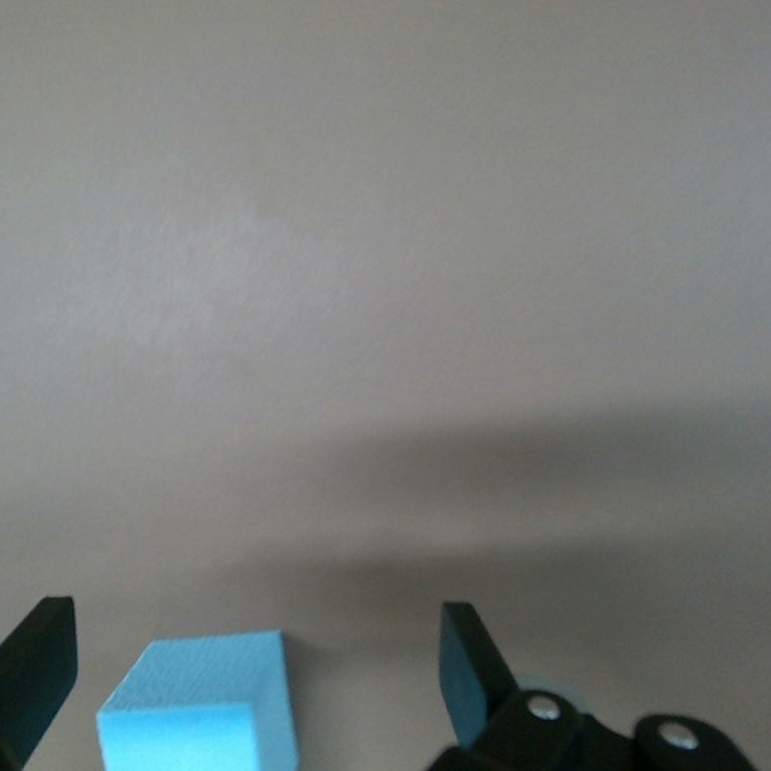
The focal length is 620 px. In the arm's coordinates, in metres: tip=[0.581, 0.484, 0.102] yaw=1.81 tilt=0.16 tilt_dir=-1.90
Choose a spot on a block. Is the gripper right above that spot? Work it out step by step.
Block: at (199, 704)
Where the gripper would land: (312, 518)
Gap right in the image ≈ -0.034 m
Gap up in the image ≈ -0.055 m
Image right, in the arm's axes = (cos(yaw), sin(yaw)) = (cos(1.81), sin(1.81)) = (-0.237, 0.972)
Image up, in the arm's axes = (-sin(yaw), cos(yaw)) = (-0.972, -0.237)
Move = gap right × image right + gap up × image up = -0.034 × (-0.237, 0.972) + (-0.055) × (-0.972, -0.237) = (0.062, -0.020) m
Goal = tip + move = (0.581, 0.484) + (0.062, -0.020) = (0.643, 0.464) m
Distance to move = √(0.062² + (-0.020)²) = 0.065 m
Lined up (within 0.02 m)? 0.065 ≥ 0.02, so no
